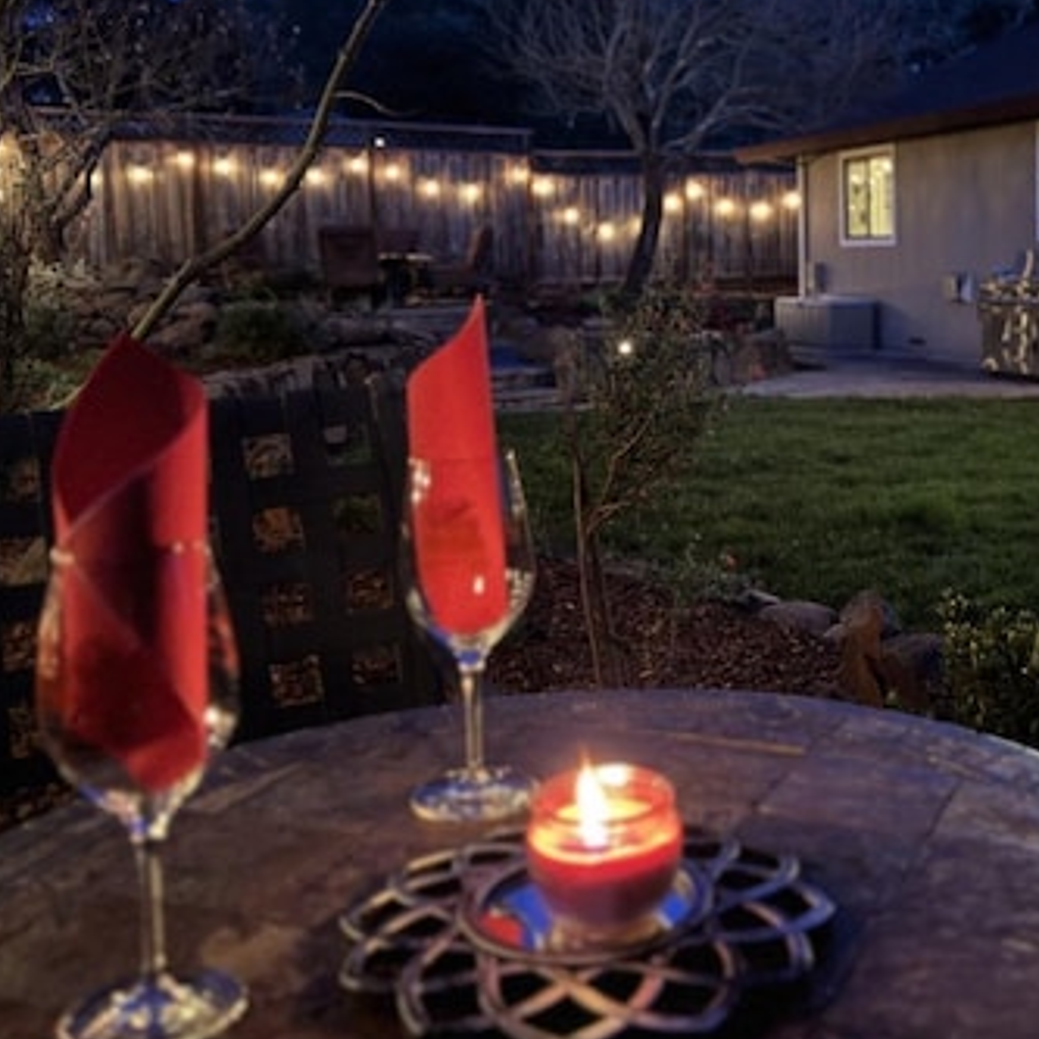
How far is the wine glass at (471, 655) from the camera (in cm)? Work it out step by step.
Opposite edges: (505, 454), (503, 822)
Real span ≈ 34.4 cm
Span in pixels = √((505 − 503)² + (822 − 454)²) = 368 px
Focal length ≈ 1330 px
Depth = focal length × real span / span in pixels = 1330 × 34.4 / 368 = 124.3 cm
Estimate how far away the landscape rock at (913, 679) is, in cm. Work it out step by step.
Opposite edges: (914, 632), (914, 713)
Real span ≈ 20.4 cm
Span in pixels = 713 − 632 = 81 px
Depth = focal length × real span / span in pixels = 1330 × 20.4 / 81 = 335.0 cm
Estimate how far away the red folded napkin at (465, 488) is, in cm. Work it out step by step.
Opposite edges: (446, 342), (469, 637)
Real span ≈ 27.7 cm
Span in pixels = √((469 − 446)² + (637 − 342)²) = 296 px
Depth = focal length × real span / span in pixels = 1330 × 27.7 / 296 = 124.5 cm
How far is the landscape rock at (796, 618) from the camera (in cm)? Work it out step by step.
Opposite edges: (757, 612), (834, 624)
Real span ≈ 24.5 cm
Span in pixels = √((834 − 757)² + (624 − 612)²) = 78 px
Depth = focal length × real span / span in pixels = 1330 × 24.5 / 78 = 417.8 cm
